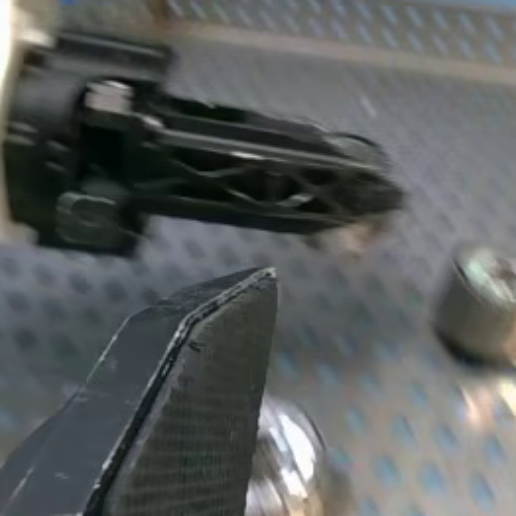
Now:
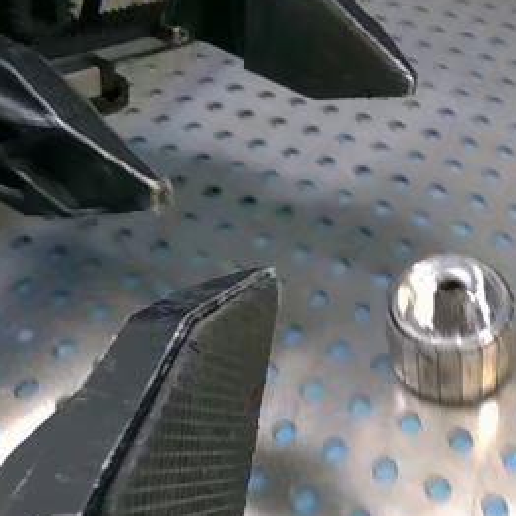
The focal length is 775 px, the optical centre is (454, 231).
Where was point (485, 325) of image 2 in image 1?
[295, 475]
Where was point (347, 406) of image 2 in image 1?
out of view
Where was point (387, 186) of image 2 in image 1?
hidden
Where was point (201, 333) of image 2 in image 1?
on the gripper
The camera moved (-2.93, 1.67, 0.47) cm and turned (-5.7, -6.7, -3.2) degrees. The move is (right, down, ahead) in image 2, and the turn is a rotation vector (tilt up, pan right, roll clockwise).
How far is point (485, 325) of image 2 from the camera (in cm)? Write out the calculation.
In image 1: (295, 475)
Lens distortion: small
Without the rotation = (295, 475) rotated by (5.7, 6.7, 3.2) degrees = (380, 383)
Shift in x = 380 - 485 = -105 px
Pixels from centre = 380 - 454 = -74 px
Depth = (focal length * move right - pixels from centre * move ahead) / shift = (775 * (-2.93) - (-74) * 0.47) / (-105) = (-2270.75 - (-34.78)) / (-105) = -2235.97 / (-105) = 21.3 cm
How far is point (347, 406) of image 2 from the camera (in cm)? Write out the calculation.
In image 1: out of view, so can't triangulate
Estimated depth ≈ 21.2 cm
